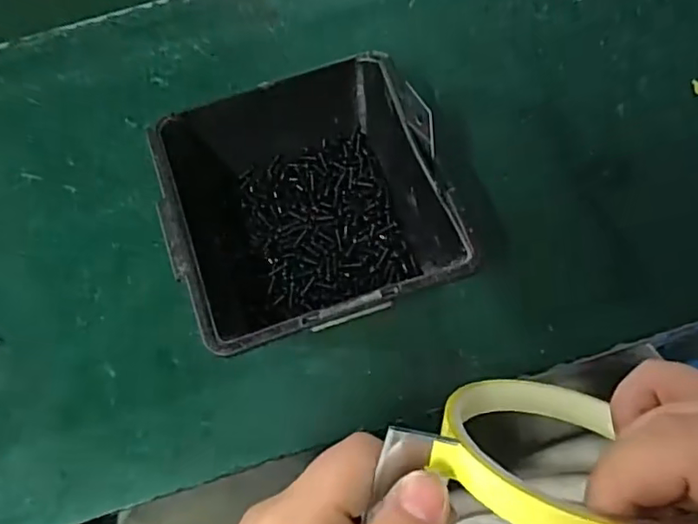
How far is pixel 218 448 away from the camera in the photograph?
276 millimetres

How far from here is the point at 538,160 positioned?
325 mm

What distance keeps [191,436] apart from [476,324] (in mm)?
149

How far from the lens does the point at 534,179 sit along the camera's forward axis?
1.051 ft

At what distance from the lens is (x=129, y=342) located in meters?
0.293

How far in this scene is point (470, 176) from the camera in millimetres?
325

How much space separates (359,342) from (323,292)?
3.0cm

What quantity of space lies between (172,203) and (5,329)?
0.407 feet

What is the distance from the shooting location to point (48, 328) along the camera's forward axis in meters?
0.293

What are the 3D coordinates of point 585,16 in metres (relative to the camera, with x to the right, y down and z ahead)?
(0.141, -0.146, 0.359)

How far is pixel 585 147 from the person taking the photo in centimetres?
32.4

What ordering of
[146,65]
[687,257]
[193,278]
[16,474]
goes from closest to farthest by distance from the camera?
[193,278]
[16,474]
[687,257]
[146,65]

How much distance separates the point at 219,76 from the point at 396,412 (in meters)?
0.219

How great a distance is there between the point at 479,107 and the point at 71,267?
0.244m

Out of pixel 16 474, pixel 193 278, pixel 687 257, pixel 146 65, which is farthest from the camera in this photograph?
pixel 146 65

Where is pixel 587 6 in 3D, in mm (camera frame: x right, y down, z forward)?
(143, -154, 361)

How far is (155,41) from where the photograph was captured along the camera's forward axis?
35.4 cm

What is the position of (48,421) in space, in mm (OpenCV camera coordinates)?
(-147, 78, 279)

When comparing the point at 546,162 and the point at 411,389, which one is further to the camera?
the point at 546,162

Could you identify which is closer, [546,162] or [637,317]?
[637,317]

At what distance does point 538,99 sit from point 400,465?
23.2cm

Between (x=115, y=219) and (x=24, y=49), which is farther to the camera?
(x=24, y=49)

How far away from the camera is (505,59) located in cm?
35.0
